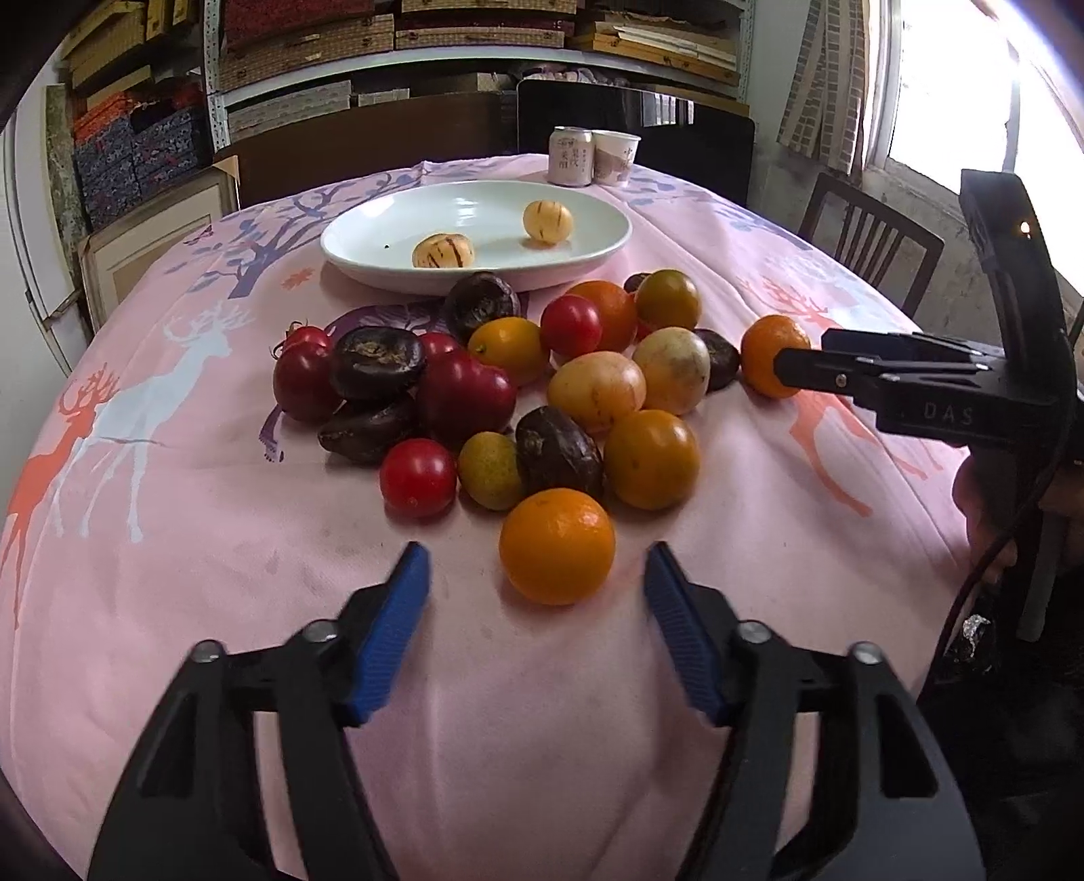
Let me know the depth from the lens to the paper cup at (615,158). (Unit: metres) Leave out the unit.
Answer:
0.493
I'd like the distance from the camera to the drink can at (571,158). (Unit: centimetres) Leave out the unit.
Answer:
48.4
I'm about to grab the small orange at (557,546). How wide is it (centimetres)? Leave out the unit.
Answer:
3.5
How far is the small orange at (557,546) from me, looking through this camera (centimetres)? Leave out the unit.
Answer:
11.5
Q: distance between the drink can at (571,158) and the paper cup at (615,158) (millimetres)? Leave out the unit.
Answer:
67
